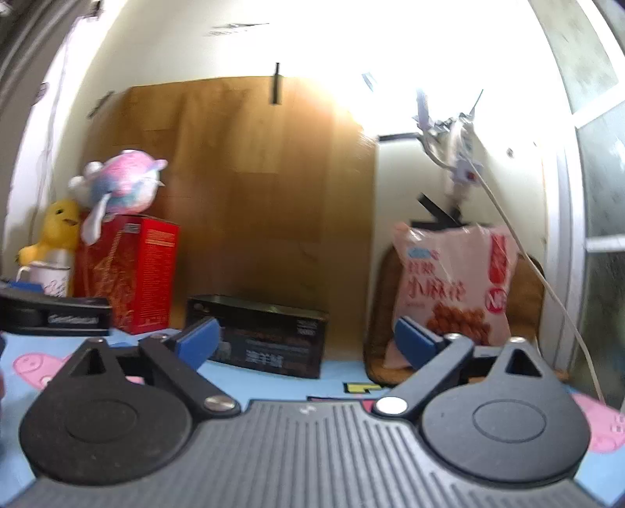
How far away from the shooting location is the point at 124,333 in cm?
39.9

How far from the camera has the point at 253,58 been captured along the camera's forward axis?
1.841 feet

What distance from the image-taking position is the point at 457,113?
1.521ft

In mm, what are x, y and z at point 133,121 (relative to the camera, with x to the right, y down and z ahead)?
(-420, -318, 573)

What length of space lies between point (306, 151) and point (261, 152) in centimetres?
8.6

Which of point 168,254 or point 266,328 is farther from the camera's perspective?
point 168,254

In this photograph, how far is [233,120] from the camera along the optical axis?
1.798ft

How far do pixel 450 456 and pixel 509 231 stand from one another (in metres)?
0.53

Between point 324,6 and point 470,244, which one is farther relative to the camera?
point 324,6

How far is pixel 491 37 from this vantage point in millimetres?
511

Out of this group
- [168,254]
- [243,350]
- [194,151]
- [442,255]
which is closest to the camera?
[243,350]

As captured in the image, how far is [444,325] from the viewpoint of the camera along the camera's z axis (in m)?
0.38

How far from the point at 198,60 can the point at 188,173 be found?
0.31 meters

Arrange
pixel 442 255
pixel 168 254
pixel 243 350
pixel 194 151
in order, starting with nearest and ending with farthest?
pixel 243 350 → pixel 442 255 → pixel 168 254 → pixel 194 151

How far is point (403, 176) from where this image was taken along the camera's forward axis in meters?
0.51

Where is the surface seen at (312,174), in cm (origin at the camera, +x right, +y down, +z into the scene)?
(1.4, -13.7, 51.1)

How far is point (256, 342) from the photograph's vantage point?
37.4 centimetres

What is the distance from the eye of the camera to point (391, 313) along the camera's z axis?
0.48m

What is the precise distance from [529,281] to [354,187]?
0.41 meters

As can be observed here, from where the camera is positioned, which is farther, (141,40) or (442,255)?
(141,40)

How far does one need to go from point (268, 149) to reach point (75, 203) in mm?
431

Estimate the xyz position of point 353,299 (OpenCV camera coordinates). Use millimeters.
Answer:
(86, 85, 506)

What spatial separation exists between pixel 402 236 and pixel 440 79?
39.3 centimetres
